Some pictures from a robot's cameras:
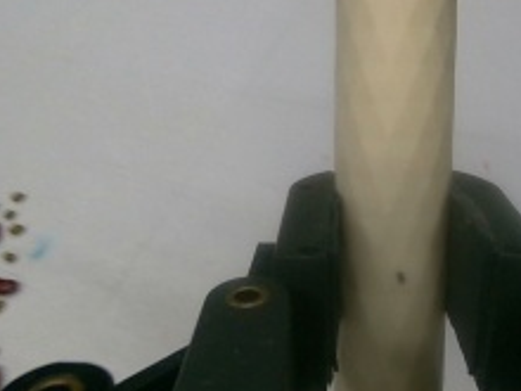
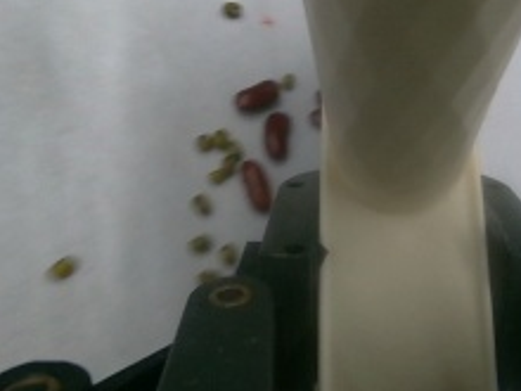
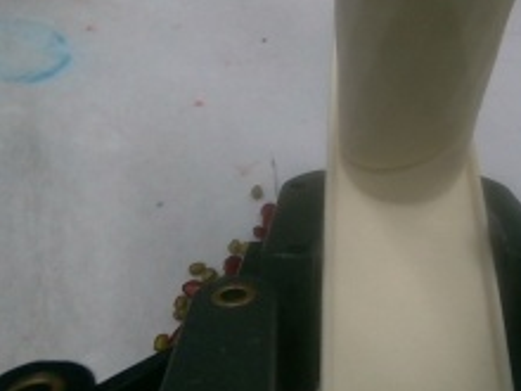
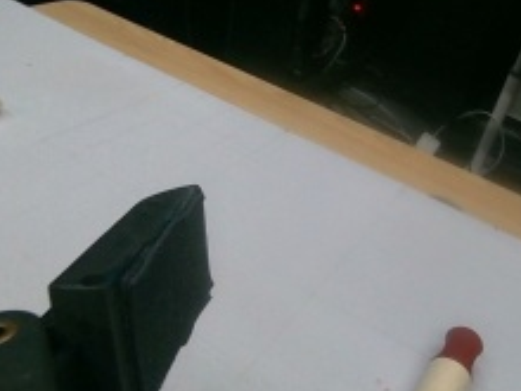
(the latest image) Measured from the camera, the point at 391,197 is 40.1 cm away.
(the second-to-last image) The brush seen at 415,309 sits 7.7 cm from the camera.
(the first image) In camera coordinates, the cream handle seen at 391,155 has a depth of 8.6 cm.
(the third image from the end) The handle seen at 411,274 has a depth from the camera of 8.1 cm.
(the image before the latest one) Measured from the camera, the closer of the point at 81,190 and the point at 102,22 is the point at 81,190.
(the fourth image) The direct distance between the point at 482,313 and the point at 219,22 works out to 145.3 cm.
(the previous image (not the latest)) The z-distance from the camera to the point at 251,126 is 23.3 cm.
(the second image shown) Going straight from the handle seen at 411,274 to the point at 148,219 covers 7.6 cm.
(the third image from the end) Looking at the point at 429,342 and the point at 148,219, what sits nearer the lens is the point at 429,342.
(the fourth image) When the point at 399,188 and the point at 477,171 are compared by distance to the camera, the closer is the point at 399,188.
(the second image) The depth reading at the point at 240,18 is 16.9 cm.
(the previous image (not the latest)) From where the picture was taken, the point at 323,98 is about 25.1 cm away.
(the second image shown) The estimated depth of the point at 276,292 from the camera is 8.0 cm.
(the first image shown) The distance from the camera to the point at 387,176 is 8.6 cm.
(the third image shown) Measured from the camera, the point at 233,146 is 22.3 cm away.
